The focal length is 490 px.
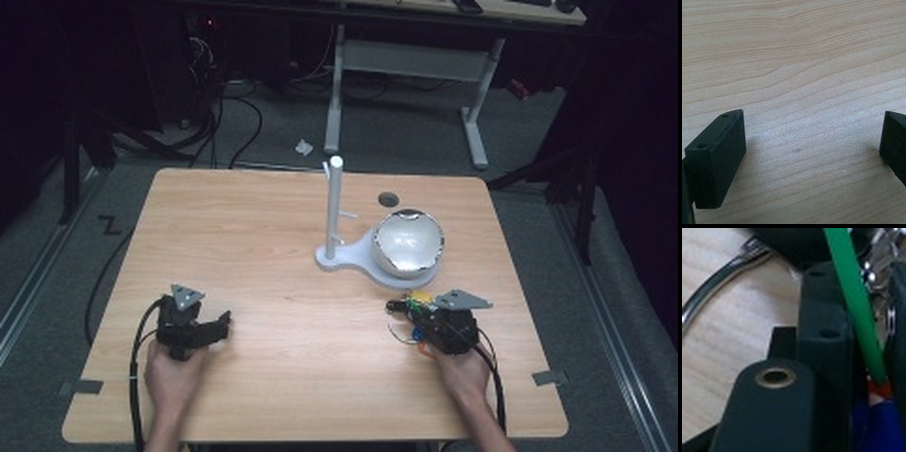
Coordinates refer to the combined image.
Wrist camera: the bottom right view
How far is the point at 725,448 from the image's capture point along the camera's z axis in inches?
2.35

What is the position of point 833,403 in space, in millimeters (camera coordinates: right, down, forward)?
(7, 10, 81)

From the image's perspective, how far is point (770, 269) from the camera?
13.4 cm

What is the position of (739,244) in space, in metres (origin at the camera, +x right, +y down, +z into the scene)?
(-0.016, -0.028, 0.143)

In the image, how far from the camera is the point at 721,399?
0.123 m

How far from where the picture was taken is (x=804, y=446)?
0.196ft

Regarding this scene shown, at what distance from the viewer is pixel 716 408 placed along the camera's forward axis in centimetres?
12.2

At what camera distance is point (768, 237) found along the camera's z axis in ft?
0.434

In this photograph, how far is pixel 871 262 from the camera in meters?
0.120

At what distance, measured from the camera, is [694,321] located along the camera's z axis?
13.3 cm

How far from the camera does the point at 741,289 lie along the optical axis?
0.136m
